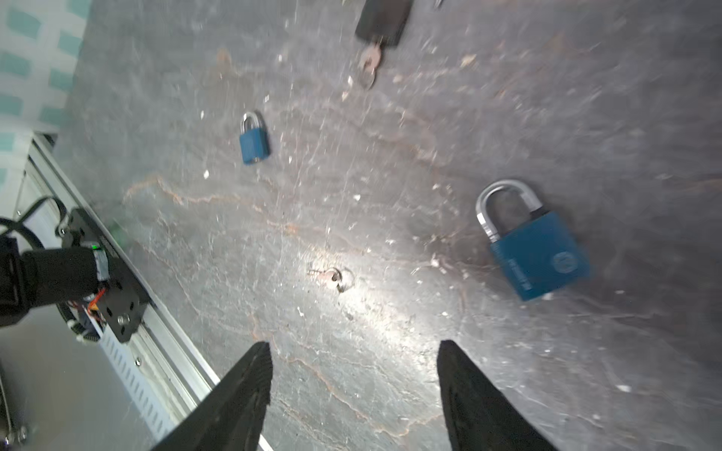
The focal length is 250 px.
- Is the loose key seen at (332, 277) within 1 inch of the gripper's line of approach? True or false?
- false
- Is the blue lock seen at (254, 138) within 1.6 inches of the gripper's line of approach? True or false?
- false
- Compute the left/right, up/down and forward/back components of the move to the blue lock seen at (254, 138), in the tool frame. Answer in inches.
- The hand-frame displacement from the fingertips to the blue lock seen at (254, 138) is 3.4 inches to the left, 1.7 inches up and 6.6 inches forward.
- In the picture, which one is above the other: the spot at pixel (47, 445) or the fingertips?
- In the picture, the fingertips are above the spot at pixel (47, 445).
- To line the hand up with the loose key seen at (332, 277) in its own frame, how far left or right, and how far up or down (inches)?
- It's 0.6 inches to the left and 1.8 inches down.
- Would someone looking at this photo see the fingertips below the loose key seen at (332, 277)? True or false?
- True.
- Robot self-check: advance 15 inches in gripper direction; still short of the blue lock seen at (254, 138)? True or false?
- false
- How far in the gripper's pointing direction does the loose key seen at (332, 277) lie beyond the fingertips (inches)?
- The loose key seen at (332, 277): 3.9 inches.
